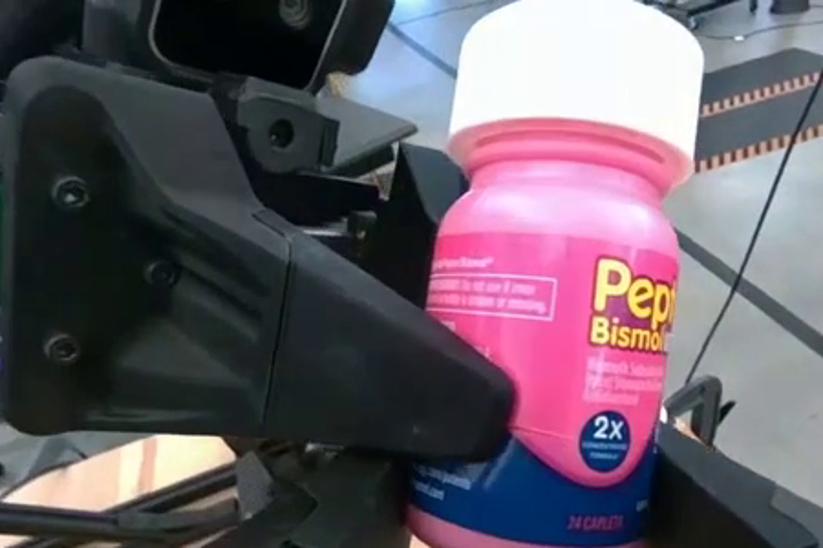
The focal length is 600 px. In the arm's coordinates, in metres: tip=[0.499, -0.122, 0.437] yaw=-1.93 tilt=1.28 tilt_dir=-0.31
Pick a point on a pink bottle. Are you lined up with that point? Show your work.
Pink bottle: at (575, 106)
Where the gripper would land if lowered vertically: (524, 431)
Error right in the image ≈ 0.013 m
Error up in the image ≈ 0.007 m
Image right, in the arm's axes = (cos(yaw), sin(yaw)) = (cos(-1.93), sin(-1.93)) = (-0.352, -0.936)
Image up, in the arm's axes = (-sin(yaw), cos(yaw)) = (0.936, -0.352)
Move = error right × image right + error up × image up = 0.013 × (-0.352, -0.936) + 0.007 × (0.936, -0.352) = (0.002, -0.015) m
Goal = tip + move = (0.499, -0.122) + (0.002, -0.015) = (0.501, -0.137) m
Length of the move = √(0.002² + (-0.015)²) = 0.015 m
Lined up (within 0.02 m)? 0.015 < 0.02, so yes
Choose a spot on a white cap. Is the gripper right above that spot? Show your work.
White cap: at (587, 61)
Where the gripper would land if lowered vertically: (524, 431)
Error right in the image ≈ 0.016 m
Error up in the image ≈ 0.011 m
Image right, in the arm's axes = (cos(yaw), sin(yaw)) = (cos(-1.93), sin(-1.93)) = (-0.352, -0.936)
Image up, in the arm's axes = (-sin(yaw), cos(yaw)) = (0.936, -0.352)
Move = error right × image right + error up × image up = 0.016 × (-0.352, -0.936) + 0.011 × (0.936, -0.352) = (0.005, -0.019) m
Goal = tip + move = (0.499, -0.122) + (0.005, -0.019) = (0.504, -0.141) m
Length of the move = √(0.005² + (-0.019)²) = 0.01965 m
Lined up (within 0.02 m)? 0.01965 < 0.02, so yes
